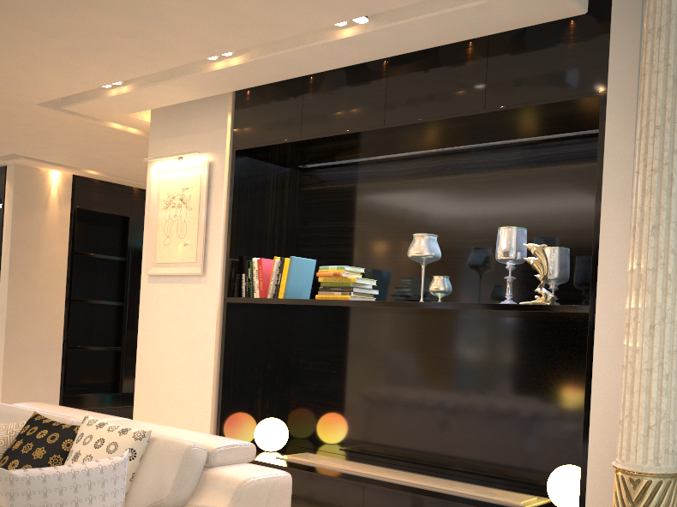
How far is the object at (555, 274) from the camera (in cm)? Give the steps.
Opposite edges: (554, 246), (554, 304)
Actual size ≈ 28.7 cm
Apparent size = 304 - 246 = 58 px
Focal length ≈ 760 px
Depth = focal length × actual size / apparent size = 760 × 28.7 / 58 = 376.1 cm
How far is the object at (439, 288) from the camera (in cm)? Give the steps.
Opposite edges: (440, 275), (440, 302)
Actual size ≈ 14.2 cm
Apparent size = 302 - 275 = 27 px
Depth = focal length × actual size / apparent size = 760 × 14.2 / 27 = 399.7 cm
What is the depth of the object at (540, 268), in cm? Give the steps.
Opposite edges: (538, 244), (537, 304)
Actual size ≈ 28.3 cm
Apparent size = √((538 - 537)² + (304 - 244)²) = 60 px
Depth = focal length × actual size / apparent size = 760 × 28.3 / 60 = 358.5 cm
